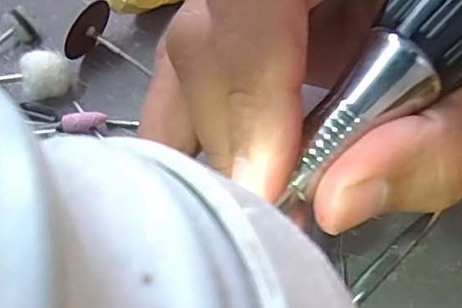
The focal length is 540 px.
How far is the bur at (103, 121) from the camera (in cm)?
19.9
